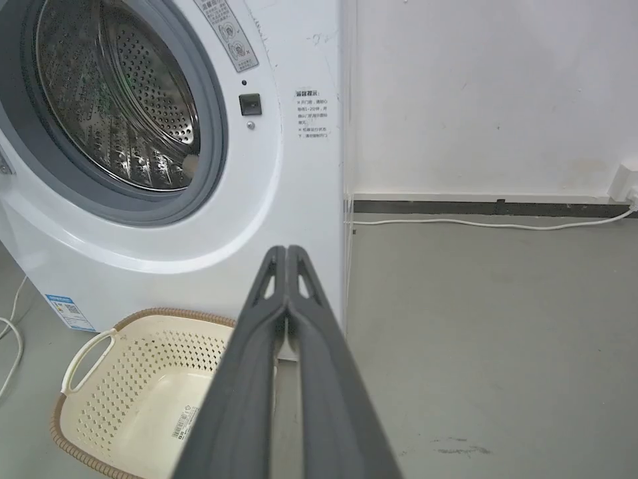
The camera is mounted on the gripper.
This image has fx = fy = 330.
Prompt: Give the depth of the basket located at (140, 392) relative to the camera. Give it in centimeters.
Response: 56.1cm

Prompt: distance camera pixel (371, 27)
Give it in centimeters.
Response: 72.6cm

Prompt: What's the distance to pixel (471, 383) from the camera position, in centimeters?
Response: 59.6cm

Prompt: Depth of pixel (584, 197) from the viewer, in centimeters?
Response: 90.5cm

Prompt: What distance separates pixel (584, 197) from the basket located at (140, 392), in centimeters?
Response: 113.9cm

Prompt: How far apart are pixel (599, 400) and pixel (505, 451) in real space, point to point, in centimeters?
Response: 19.4cm

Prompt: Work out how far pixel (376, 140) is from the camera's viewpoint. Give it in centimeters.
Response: 88.1cm

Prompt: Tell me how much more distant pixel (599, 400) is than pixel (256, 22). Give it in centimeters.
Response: 28.9cm

